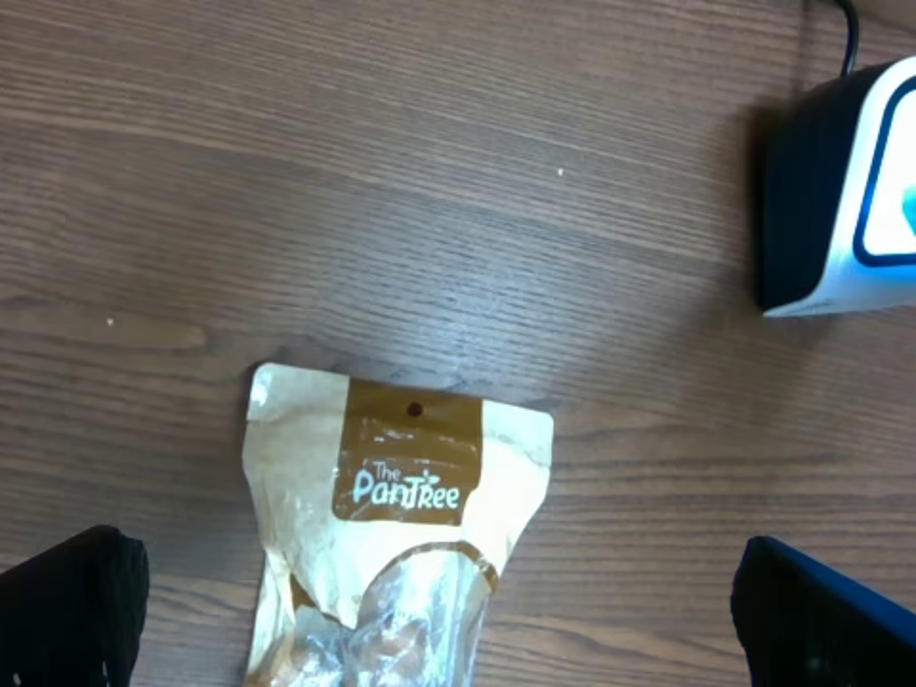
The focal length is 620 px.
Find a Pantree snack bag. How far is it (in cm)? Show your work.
Pixel: (399, 474)
Edge pixels: (261, 524), (509, 551)
Apparent size = sqrt((509 - 261)**2 + (551 - 524)**2) = 249 px
Real size ~ 12.4 cm
Depth = focal length * real size / apparent size = 620 * 12.4 / 249 = 30.9 cm
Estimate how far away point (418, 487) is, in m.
0.287
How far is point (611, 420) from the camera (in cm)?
34.1
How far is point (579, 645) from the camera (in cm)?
34.3
